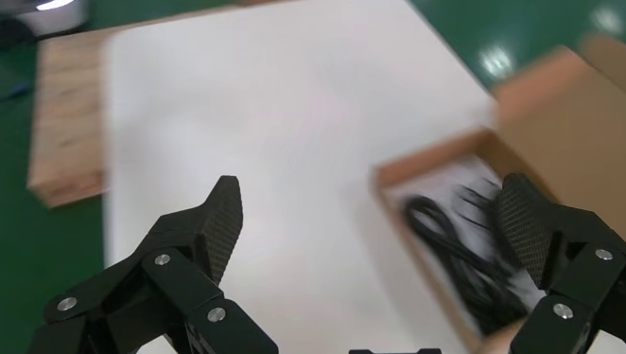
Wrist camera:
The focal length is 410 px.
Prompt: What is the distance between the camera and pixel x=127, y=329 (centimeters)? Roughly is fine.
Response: 10 centimeters

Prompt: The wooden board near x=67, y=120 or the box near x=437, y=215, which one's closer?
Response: the box

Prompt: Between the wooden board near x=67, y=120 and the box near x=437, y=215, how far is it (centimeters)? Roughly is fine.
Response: 56 centimeters

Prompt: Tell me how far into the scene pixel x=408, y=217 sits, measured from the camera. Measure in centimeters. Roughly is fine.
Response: 50 centimeters

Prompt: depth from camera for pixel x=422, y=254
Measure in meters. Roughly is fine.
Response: 0.47 meters

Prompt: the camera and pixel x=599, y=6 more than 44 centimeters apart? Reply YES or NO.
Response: YES

